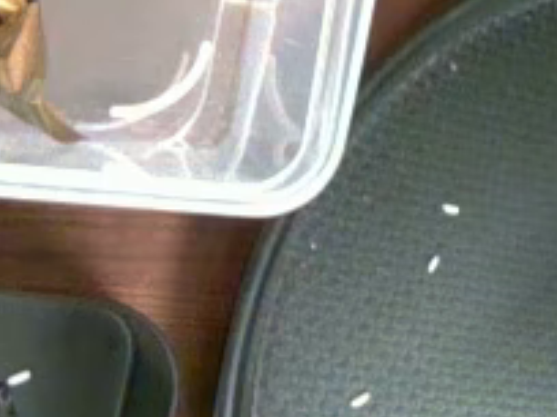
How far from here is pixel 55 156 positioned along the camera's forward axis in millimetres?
292

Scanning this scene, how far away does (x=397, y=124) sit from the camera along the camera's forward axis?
318mm

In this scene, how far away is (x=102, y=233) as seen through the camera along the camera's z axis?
30.4 cm

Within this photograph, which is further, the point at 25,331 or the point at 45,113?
the point at 25,331

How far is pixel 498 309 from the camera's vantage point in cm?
33.4

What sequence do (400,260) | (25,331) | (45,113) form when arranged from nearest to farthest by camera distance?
(45,113) < (25,331) < (400,260)

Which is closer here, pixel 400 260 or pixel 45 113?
pixel 45 113

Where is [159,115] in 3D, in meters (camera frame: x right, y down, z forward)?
(-0.037, -0.031, 0.299)

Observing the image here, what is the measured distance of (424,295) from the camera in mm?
327

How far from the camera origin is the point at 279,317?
0.32 m

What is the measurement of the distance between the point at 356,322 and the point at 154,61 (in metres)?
0.11

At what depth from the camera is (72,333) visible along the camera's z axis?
30.3 cm

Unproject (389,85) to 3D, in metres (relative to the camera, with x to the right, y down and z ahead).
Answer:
(0.040, -0.044, 0.314)

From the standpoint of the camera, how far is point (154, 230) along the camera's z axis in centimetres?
30.7

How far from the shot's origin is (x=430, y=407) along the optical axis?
33.2 cm

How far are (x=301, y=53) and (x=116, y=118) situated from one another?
10.2 cm

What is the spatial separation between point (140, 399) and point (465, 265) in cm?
12.1

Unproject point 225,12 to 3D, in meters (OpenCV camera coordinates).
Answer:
(-0.017, -0.066, 0.301)

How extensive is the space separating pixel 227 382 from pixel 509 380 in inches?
4.28

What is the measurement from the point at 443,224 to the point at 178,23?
11.8cm

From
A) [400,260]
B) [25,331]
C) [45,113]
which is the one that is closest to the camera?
[45,113]

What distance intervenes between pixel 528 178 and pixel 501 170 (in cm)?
1.2
